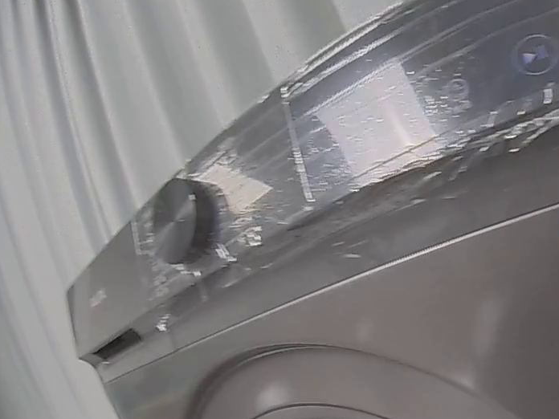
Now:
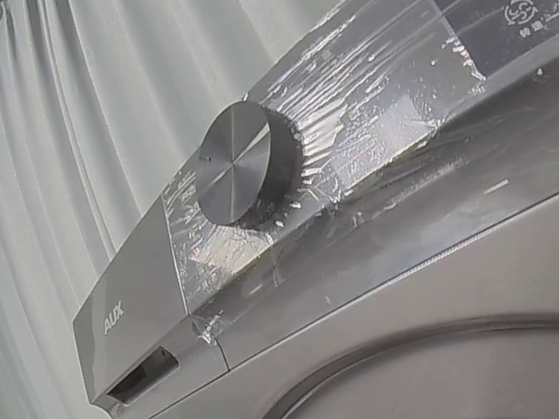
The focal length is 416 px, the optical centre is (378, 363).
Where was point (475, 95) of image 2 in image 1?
[311, 207]
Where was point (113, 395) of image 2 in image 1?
[97, 354]
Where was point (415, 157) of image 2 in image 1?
[280, 240]
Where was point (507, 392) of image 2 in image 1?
[342, 388]
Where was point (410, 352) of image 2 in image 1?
[286, 355]
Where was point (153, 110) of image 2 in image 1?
[144, 73]
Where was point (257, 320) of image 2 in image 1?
[195, 320]
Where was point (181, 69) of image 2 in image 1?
[173, 36]
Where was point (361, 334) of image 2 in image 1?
[255, 340]
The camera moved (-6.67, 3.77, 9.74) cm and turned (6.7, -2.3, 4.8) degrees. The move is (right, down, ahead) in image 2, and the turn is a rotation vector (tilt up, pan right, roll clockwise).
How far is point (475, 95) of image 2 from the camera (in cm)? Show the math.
Same point in image 1: (311, 207)
Lens distortion: too large to triangulate
Depth by eye ~ 12.8 cm
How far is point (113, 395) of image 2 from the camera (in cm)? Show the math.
Same point in image 1: (97, 354)
Lens distortion: too large to triangulate
Depth by eye ~ 33.5 cm
